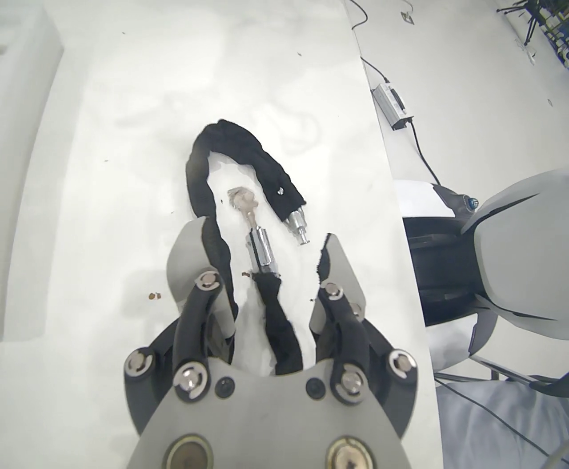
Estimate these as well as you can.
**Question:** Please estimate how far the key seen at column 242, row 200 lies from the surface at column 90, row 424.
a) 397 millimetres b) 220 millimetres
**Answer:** b

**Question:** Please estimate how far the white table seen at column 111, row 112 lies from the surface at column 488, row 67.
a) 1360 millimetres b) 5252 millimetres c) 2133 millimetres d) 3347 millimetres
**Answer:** d

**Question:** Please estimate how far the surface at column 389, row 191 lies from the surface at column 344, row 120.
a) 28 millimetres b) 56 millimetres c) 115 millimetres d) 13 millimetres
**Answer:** c

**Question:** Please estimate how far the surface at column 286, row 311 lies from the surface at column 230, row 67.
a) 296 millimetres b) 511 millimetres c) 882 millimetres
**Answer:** a

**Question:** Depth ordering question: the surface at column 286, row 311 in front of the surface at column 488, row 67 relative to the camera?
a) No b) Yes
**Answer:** b

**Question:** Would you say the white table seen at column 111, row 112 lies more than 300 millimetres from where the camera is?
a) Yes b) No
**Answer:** b

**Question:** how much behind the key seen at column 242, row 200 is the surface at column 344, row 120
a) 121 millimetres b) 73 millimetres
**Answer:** b

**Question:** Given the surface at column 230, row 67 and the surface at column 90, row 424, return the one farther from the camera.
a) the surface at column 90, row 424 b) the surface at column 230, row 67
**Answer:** b

